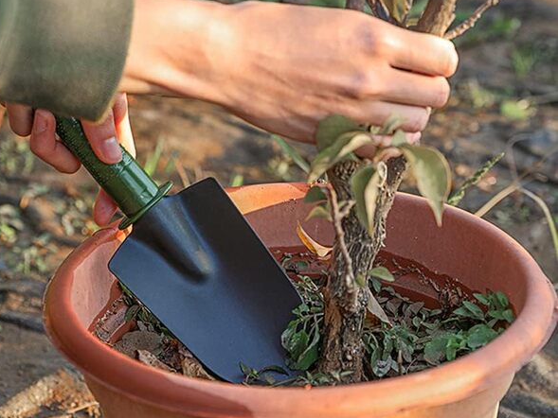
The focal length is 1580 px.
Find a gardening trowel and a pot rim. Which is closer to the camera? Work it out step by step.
Gardening trowel: pixel (194, 265), depth: about 92.6 cm
Pot rim: pixel (305, 399), depth: about 77.1 cm
Depths: 77.1 < 92.6
Closer: pot rim
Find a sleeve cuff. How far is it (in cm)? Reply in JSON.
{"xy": [67, 44], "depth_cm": 75.2}
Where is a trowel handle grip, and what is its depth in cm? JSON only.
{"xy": [114, 175], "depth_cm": 91.5}
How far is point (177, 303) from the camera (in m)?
0.919
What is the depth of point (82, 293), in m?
0.896
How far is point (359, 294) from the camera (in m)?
0.868
